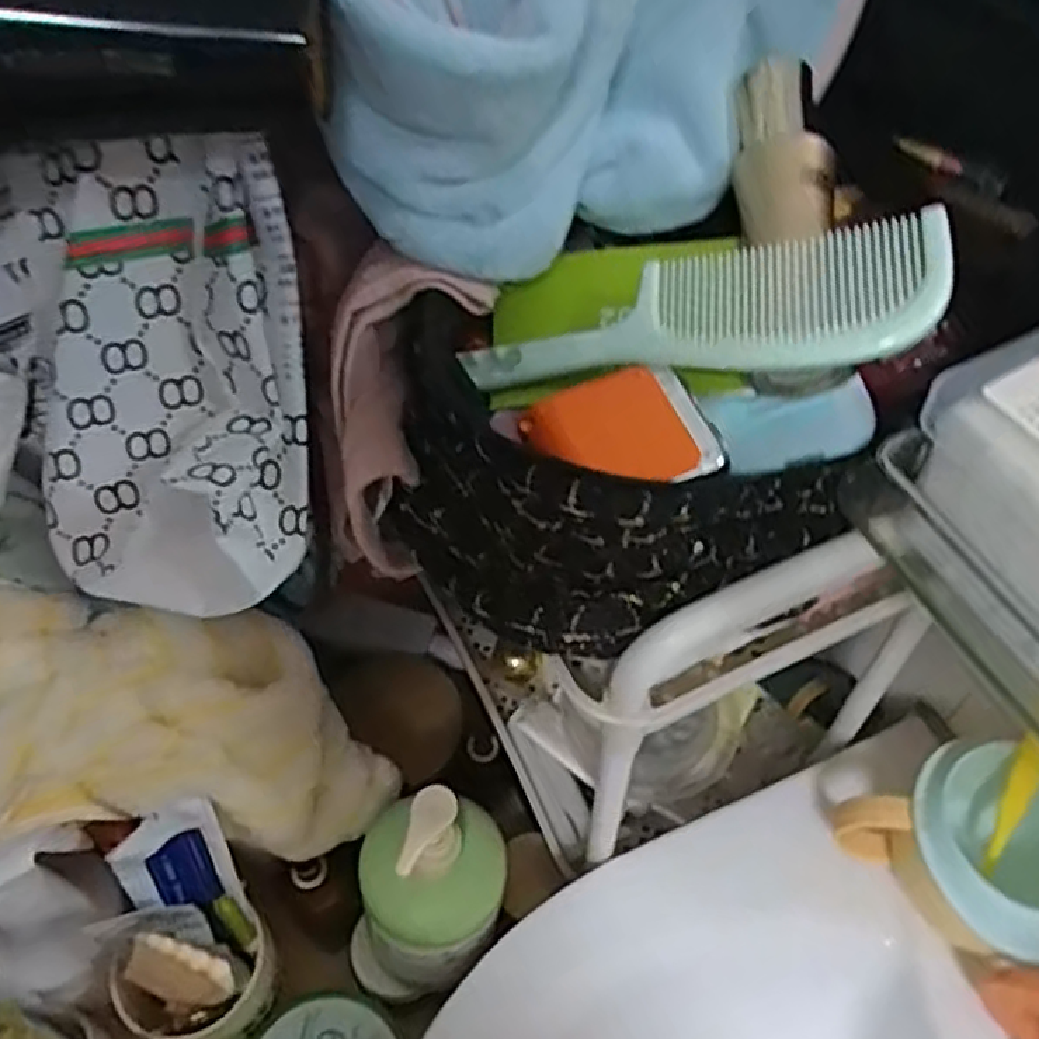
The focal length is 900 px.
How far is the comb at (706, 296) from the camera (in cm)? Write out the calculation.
Endpoints: (460, 362), (952, 270)
Physical size ≈ 18.2 cm
Size in the image = √((952 − 460)² + (362 − 270)²) = 501 px
Distance from the camera = focal length × physical size ÷ size in the image = 900 × 18.2 ÷ 501 = 32.7 cm
